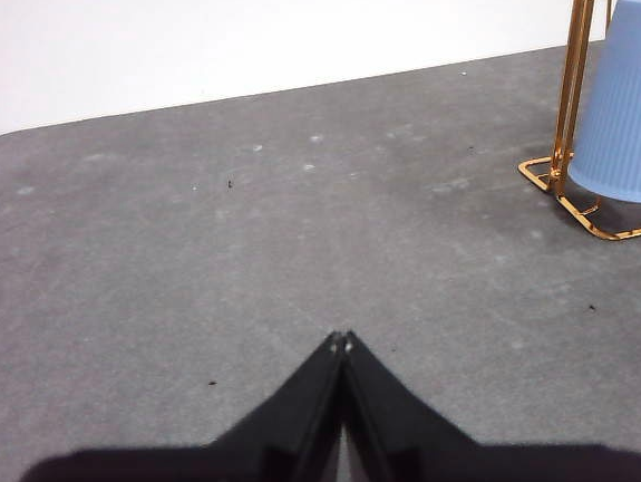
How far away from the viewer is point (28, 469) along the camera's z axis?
25.4 centimetres

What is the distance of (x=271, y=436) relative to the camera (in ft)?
0.26

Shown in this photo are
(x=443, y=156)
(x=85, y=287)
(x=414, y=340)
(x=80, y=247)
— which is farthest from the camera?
(x=443, y=156)

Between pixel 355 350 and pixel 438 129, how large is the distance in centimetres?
45.4

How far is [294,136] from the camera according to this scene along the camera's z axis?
1.861ft

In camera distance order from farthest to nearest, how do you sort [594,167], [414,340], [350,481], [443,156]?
[443,156]
[594,167]
[414,340]
[350,481]

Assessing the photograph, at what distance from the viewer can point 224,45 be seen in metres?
0.67

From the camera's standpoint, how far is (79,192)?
511 millimetres

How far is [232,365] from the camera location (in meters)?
0.29

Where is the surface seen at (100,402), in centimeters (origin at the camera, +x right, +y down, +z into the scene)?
(-12.0, 8.8, 28.3)

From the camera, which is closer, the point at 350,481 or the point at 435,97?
the point at 350,481

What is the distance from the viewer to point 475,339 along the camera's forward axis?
0.28m

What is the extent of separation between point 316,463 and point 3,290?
1.228 feet

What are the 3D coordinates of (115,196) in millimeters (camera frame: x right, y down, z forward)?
(-194, -42, 492)

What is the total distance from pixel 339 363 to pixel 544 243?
0.28 meters

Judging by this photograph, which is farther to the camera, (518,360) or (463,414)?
(518,360)

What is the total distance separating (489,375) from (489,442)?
40 mm

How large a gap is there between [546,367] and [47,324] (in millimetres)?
311

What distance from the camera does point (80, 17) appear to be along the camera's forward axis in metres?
0.64

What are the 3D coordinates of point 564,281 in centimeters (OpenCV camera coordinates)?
(15.2, 2.5, 31.0)

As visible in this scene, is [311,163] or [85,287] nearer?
[85,287]

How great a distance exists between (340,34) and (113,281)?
471mm

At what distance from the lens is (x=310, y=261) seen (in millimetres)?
365
